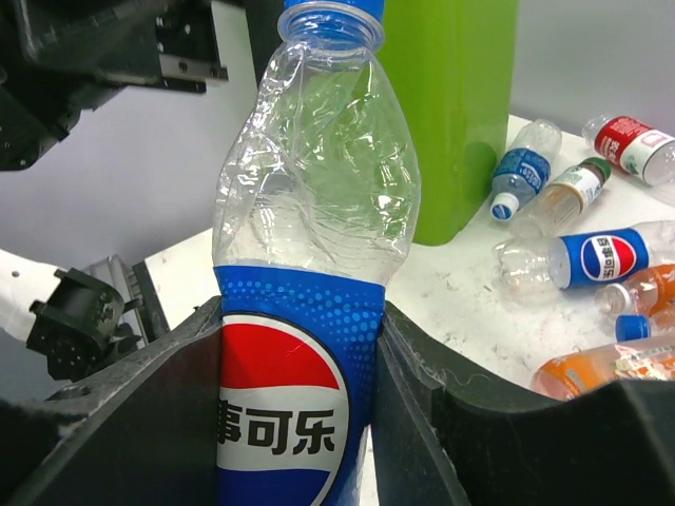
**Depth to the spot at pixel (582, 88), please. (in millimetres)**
728 millimetres.

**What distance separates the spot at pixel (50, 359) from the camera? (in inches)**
I'd say 17.0 inches.

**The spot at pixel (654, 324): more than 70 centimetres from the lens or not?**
No

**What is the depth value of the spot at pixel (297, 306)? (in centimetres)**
10.7 centimetres.

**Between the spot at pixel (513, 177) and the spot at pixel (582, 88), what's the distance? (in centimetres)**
It's about 24.9 centimetres.

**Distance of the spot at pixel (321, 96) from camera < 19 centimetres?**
Yes

